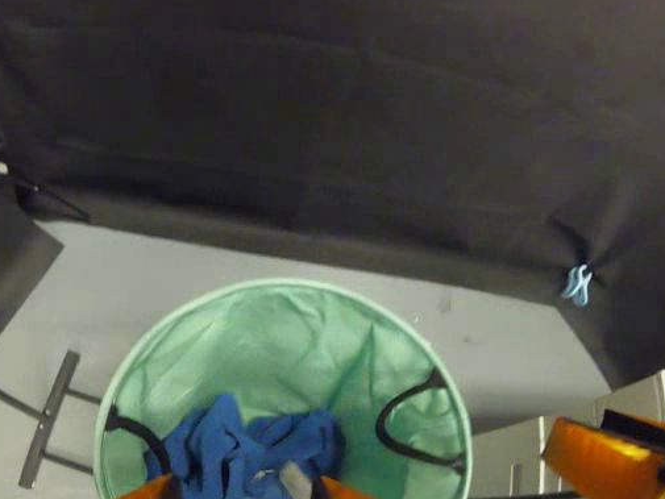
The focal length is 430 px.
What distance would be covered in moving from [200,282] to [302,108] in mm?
142

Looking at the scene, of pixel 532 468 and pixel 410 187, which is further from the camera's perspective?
pixel 410 187

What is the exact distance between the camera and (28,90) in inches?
6.57

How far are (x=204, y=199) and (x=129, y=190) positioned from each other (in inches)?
1.87

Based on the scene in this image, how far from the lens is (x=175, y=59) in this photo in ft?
0.561

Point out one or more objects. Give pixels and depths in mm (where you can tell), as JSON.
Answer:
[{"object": "crumpled blue garment", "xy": [241, 468]}, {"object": "round green mesh hamper", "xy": [283, 346]}, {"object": "stand", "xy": [49, 419], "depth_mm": 190}]

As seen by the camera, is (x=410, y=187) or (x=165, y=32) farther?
(x=410, y=187)

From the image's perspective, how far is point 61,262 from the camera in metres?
0.241

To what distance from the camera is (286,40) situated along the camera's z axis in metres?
0.169

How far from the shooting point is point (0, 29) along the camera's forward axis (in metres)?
0.133

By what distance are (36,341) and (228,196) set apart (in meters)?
0.163

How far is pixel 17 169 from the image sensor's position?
0.208 m

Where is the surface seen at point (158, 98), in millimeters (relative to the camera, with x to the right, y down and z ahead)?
(-82, -90, 187)

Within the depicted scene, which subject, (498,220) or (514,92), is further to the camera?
(498,220)

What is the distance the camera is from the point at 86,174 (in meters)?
0.220

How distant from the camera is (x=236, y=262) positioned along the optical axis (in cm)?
27.8

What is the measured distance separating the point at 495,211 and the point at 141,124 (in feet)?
0.724

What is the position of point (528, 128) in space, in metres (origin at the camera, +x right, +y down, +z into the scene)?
(0.112, -0.080, 0.211)
